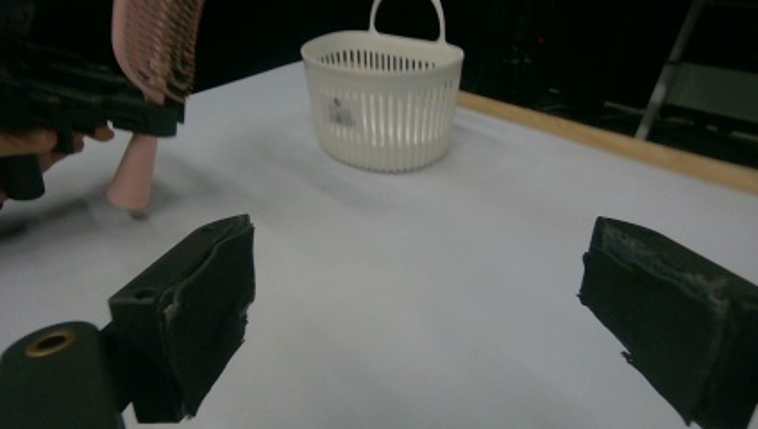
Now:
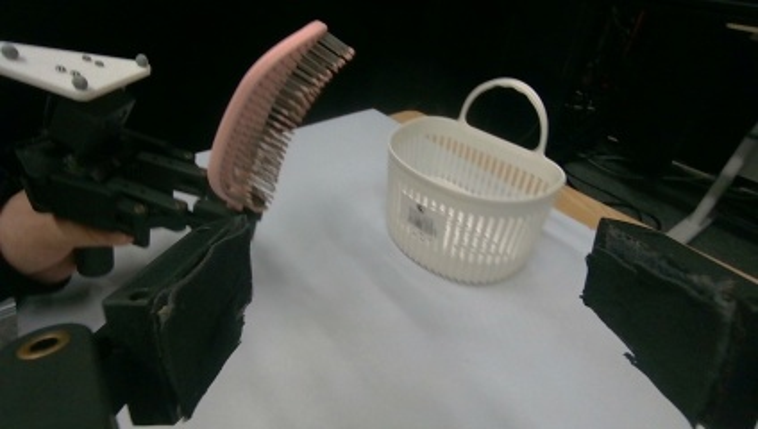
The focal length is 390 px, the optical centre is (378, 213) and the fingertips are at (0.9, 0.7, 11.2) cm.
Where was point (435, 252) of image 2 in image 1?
[359, 145]
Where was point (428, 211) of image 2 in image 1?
[343, 102]
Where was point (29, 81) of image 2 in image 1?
out of view
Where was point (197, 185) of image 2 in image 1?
[116, 90]
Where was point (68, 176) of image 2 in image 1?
out of view
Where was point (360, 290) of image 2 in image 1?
[295, 190]
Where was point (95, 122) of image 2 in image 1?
out of view
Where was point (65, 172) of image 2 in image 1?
out of view
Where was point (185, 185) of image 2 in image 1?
[103, 90]
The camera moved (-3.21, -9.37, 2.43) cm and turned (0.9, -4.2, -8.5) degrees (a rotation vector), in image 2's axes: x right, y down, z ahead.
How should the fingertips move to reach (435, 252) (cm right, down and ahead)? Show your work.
Match in image 1: (359, 145)
Lens distortion: small
With the camera's turn undone = (359, 145) rotated by (-0.9, 4.2, 8.5) degrees = (397, 151)
Disparity in y = 151 - 252 = -101 px
Pixels from centre = 151 - 213 = -62 px
Depth = (focal length * move down - pixels from centre * move ahead) / disparity = (390 * (-9.37) - (-62) * 2.43) / (-101) = (-3654.3 - (-150.66)) / (-101) = -3503.64 / (-101) = 34.7 cm
Right of the camera = (x - centre x) * depth / focal length = (435 - 378) * 34.7 / 390 = 5.1 cm
Down from the camera = (y - centre y) * depth / focal length = (252 - 213) * 34.7 / 390 = 3.5 cm
Offset = (right, down, depth) - fingertips = (5.1, 3.5, 34.7) - (0.9, 0.7, 11.2) = (4.2, 2.8, 23.5) cm
Between the fingers? no
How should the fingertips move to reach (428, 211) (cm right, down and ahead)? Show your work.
Match in image 1: (343, 102)
Lens distortion: small
With the camera's turn undone = (343, 102) rotated by (-0.9, 4.2, 8.5) degrees = (388, 107)
Disparity in y = 107 - 211 = -104 px
Pixels from centre = 107 - 213 = -106 px
Depth = (focal length * move down - pixels from centre * move ahead) / disparity = (390 * (-9.37) - (-106) * 2.43) / (-104) = (-3654.3 - (-257.58)) / (-104) = -3396.72 / (-104) = 32.7 cm
Right of the camera = (x - centre x) * depth / focal length = (428 - 378) * 32.7 / 390 = 4.2 cm
Down from the camera = (y - centre y) * depth / focal length = (211 - 213) * 32.7 / 390 = -0.2 cm
Offset = (right, down, depth) - fingertips = (4.2, -0.2, 32.7) - (0.9, 0.7, 11.2) = (3.3, -0.9, 21.5) cm
Between the fingers? no
